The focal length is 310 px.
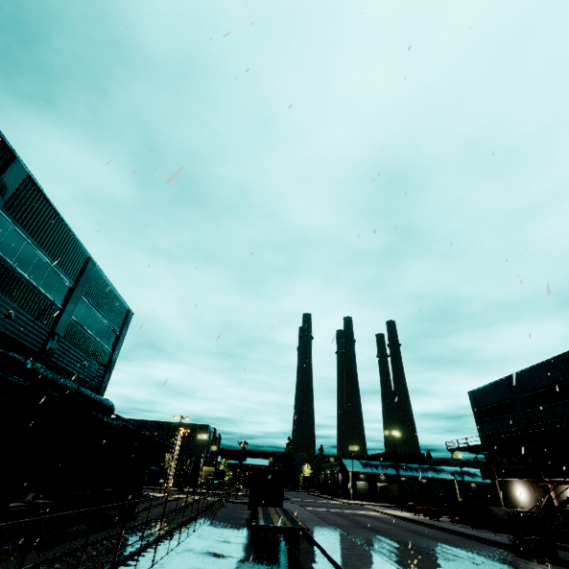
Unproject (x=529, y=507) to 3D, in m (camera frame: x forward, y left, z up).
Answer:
(33.77, -26.08, -23.72)

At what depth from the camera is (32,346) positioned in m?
17.0

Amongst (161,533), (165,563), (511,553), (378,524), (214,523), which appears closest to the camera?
(165,563)

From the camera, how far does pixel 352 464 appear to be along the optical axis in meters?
67.4

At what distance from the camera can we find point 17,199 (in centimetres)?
1502

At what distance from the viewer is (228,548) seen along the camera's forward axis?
1649 centimetres

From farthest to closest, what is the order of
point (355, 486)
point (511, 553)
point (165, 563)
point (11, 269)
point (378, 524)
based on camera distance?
1. point (355, 486)
2. point (378, 524)
3. point (511, 553)
4. point (11, 269)
5. point (165, 563)

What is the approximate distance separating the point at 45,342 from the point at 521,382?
149ft

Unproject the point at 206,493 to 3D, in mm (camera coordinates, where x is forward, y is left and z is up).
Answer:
(56332, 14130, -37804)

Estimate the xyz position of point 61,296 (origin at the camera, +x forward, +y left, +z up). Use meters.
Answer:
(19.16, 14.04, -0.71)

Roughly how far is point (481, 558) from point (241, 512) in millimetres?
23600

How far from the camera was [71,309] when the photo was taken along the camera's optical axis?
19.7 meters

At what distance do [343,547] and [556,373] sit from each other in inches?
1144

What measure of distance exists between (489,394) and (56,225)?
49474 millimetres

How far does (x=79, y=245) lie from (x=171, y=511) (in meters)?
21.3

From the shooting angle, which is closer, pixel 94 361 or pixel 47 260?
pixel 47 260

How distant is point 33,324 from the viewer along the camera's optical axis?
55.4 ft

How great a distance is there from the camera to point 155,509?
87.7ft

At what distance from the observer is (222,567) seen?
1256 centimetres

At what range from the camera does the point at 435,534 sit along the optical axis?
26480 millimetres

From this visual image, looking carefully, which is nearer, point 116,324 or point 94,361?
point 94,361

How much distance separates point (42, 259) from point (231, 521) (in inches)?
982

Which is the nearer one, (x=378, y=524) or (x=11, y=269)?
(x=11, y=269)
